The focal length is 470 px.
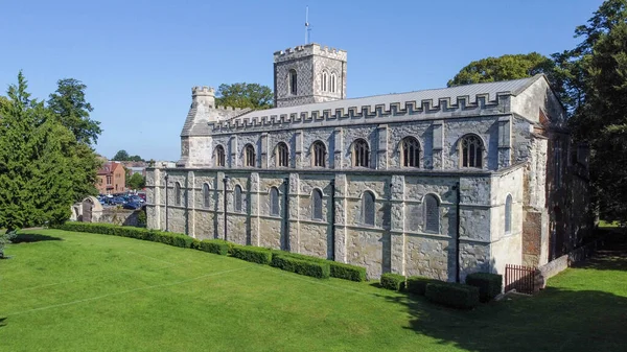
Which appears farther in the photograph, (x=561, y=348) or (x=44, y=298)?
(x=44, y=298)

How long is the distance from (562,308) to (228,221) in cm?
2431

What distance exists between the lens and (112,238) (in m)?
39.9

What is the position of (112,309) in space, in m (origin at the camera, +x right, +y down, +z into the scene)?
(-8.71, 5.79, 20.52)

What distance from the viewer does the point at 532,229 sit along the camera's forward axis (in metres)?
26.3

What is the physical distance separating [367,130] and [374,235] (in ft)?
26.7

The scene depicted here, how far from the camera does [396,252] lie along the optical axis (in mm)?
26500

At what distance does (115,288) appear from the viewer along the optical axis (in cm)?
2380

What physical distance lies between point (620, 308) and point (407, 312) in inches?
353

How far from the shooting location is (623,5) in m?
33.2

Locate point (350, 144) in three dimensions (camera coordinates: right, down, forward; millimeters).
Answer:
(2619, -2213, 33469)

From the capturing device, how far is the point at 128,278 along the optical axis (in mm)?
25672

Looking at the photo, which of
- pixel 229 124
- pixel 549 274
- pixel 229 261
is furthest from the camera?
pixel 229 124

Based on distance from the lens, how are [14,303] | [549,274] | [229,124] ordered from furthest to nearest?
[229,124], [549,274], [14,303]

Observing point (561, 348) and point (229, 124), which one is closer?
point (561, 348)

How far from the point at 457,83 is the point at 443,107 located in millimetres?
22108

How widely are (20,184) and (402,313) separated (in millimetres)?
26110

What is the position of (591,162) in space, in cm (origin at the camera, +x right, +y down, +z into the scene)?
(2078, -101, 3538)

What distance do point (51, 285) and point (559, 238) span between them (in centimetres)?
3049

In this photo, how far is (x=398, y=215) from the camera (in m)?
26.4

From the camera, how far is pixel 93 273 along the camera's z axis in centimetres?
2667

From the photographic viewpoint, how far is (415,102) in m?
30.1

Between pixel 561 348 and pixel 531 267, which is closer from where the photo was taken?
pixel 561 348
